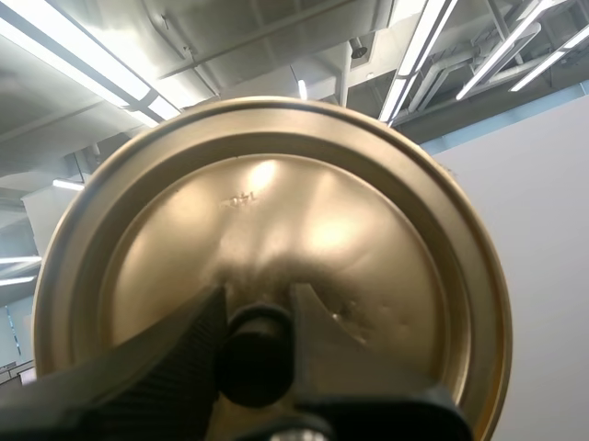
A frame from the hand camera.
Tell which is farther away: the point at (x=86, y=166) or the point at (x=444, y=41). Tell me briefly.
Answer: the point at (x=444, y=41)
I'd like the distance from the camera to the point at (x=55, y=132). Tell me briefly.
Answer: Depth: 253 centimetres.
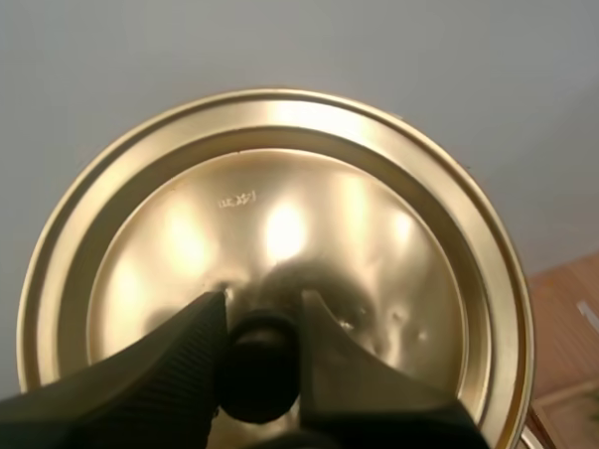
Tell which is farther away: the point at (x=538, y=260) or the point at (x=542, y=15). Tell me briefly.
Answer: the point at (x=538, y=260)
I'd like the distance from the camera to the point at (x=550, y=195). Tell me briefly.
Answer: Depth: 41 centimetres.
